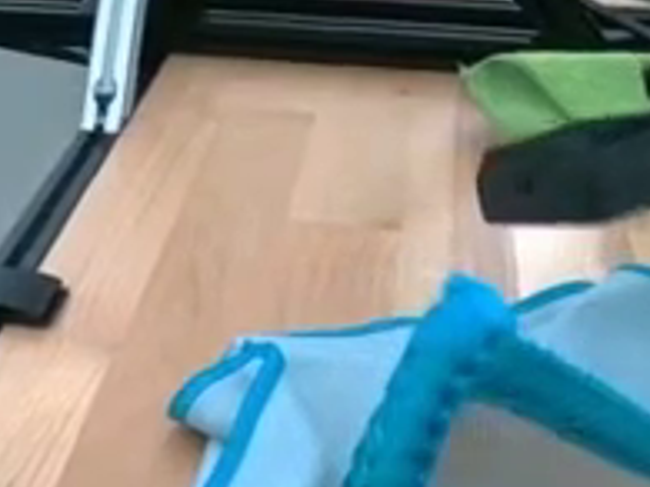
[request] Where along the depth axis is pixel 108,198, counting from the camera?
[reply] 46cm
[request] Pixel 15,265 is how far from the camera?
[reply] 41cm
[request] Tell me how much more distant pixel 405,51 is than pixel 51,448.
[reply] 28cm
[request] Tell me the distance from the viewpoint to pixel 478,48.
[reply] 60cm
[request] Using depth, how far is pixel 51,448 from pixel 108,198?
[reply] 16cm
